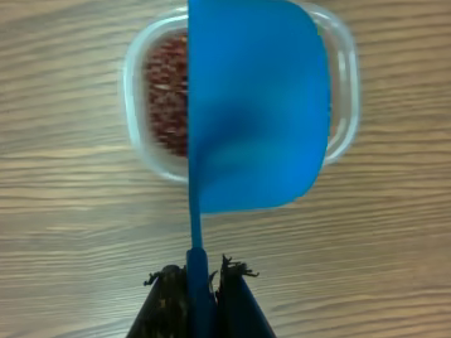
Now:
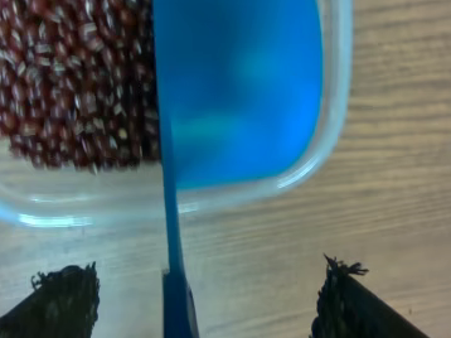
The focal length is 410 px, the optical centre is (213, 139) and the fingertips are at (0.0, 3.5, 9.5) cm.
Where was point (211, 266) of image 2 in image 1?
[275, 251]
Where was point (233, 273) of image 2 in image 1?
[292, 258]
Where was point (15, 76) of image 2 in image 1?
[167, 98]
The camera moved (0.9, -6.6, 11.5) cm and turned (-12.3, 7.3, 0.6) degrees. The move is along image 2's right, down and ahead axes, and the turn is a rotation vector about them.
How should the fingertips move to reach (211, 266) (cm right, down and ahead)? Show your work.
In image 1: (275, 251)
Lens distortion: small
With the camera's turn undone = (275, 251) rotated by (12.3, -7.3, -0.6) degrees = (222, 159)
Shift in y = 159 − 266 = -107 px
Pixels from centre = 159 − 139 = 20 px
Depth = (focal length × move down − pixels from centre × move ahead) / shift = (410 × (-6.6) − 20 × 11.5) / (-107) = (-2706 − 230) / (-107) = -2936 / (-107) = 27.4 cm
Right of the camera = (x − centre x) × depth / focal length = (211 − 213) × 27.4 / 410 = -0.1 cm
Down from the camera = (y − centre y) × depth / focal length = (266 − 139) × 27.4 / 410 = 8.5 cm
Offset = (right, down, depth) − fingertips = (-0.1, 8.5, 27.4) − (0.0, 3.5, 9.5) = (-0.1, 5.0, 17.9) cm
Between the fingers? no
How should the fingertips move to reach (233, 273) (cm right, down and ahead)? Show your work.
In image 1: (292, 258)
Lens distortion: small
With the camera's turn undone = (292, 258) rotated by (12.3, -7.3, -0.6) degrees = (237, 165)
Shift in y = 165 − 273 = -108 px
Pixels from centre = 165 − 139 = 26 px
Depth = (focal length × move down − pixels from centre × move ahead) / shift = (410 × (-6.6) − 26 × 11.5) / (-108) = (-2706 − 299) / (-108) = -3005 / (-108) = 27.8 cm
Right of the camera = (x − centre x) × depth / focal length = (233 − 213) × 27.8 / 410 = 1.4 cm
Down from the camera = (y − centre y) × depth / focal length = (273 − 139) × 27.8 / 410 = 9.1 cm
Offset = (right, down, depth) − fingertips = (1.4, 9.1, 27.8) − (0.0, 3.5, 9.5) = (1.4, 5.6, 18.3) cm
Between the fingers? no
